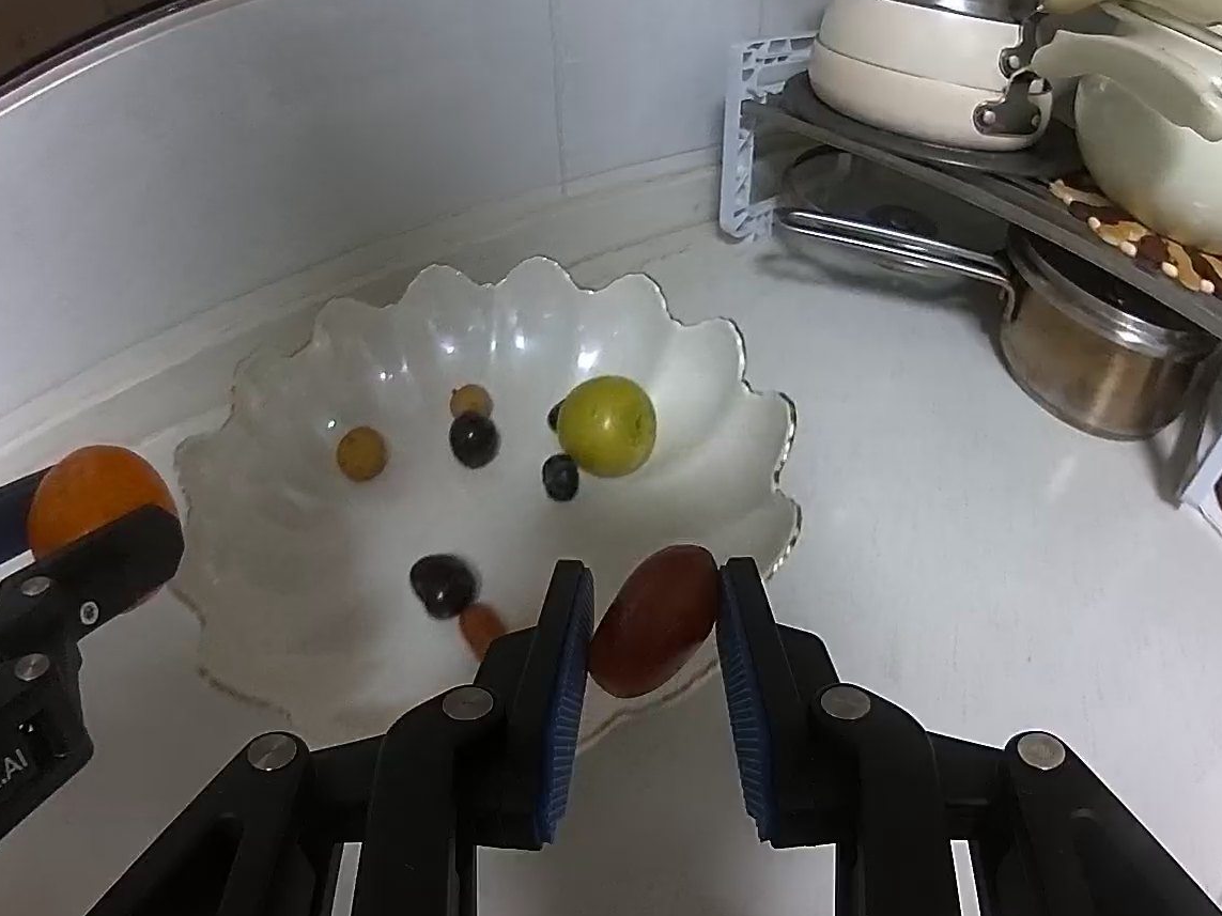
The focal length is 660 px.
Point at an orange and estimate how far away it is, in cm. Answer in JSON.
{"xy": [94, 487], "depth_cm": 11.3}
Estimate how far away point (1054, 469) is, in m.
0.336
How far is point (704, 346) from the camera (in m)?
0.328
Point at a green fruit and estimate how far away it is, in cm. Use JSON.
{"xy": [604, 430], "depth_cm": 30.5}
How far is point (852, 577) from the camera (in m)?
0.291
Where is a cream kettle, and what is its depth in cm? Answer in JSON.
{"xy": [1187, 121], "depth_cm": 20.2}
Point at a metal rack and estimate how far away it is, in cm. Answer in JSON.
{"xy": [764, 107], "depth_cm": 42.1}
